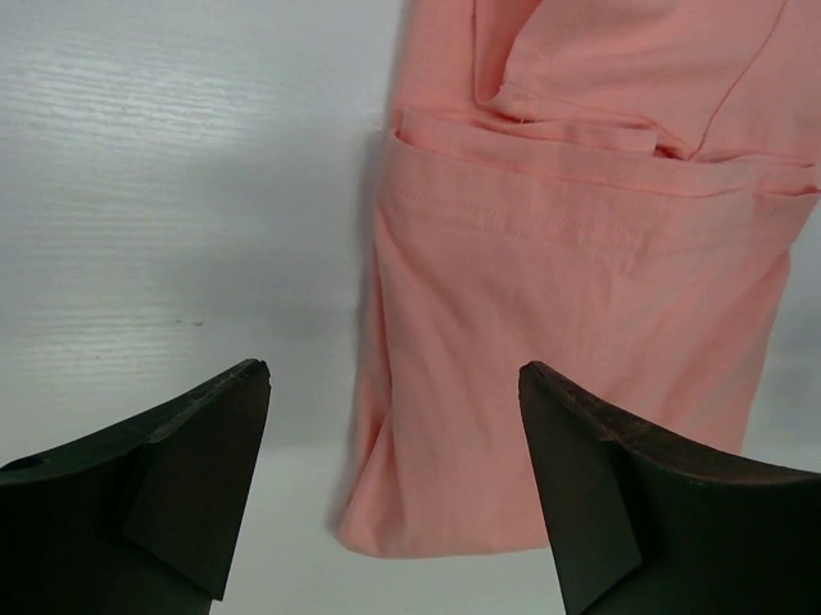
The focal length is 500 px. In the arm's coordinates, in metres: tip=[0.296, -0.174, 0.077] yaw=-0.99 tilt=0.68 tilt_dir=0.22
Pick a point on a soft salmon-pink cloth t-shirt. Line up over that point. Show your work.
Soft salmon-pink cloth t-shirt: pixel (597, 197)
Spot straight below the gripper: (356, 314)
Offset right in the picture ≈ 0.102 m
Offset up in the picture ≈ 0.047 m
Picture right, in the arm's axes = (cos(yaw), sin(yaw)) = (cos(-0.99), sin(-0.99)) = (0.549, -0.836)
Picture up, in the arm's axes = (-sin(yaw), cos(yaw)) = (0.836, 0.549)
Move = offset right × picture right + offset up × picture up = 0.102 × (0.549, -0.836) + 0.047 × (0.836, 0.549) = (0.095, -0.059) m
New position = tip + move = (0.296, -0.174) + (0.095, -0.059) = (0.391, -0.233) m
Distance to move = √(0.095² + (-0.059)²) = 0.112 m
Lined up to begin with (within 0.02 m)? 0.112 ≥ 0.02, so no
